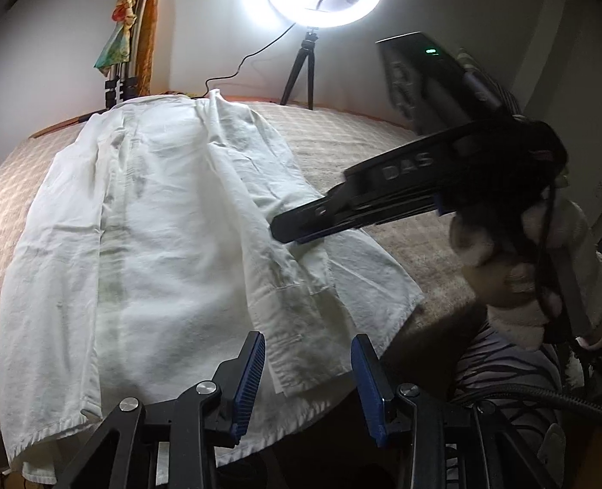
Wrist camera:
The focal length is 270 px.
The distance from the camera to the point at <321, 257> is 206 millimetres.
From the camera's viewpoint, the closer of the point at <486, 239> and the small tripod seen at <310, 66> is the point at <486, 239>.
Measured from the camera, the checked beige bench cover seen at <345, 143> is 454 millimetres away.
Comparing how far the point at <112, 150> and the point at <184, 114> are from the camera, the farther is the point at <184, 114>.
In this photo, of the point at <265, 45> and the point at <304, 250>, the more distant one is the point at <265, 45>.
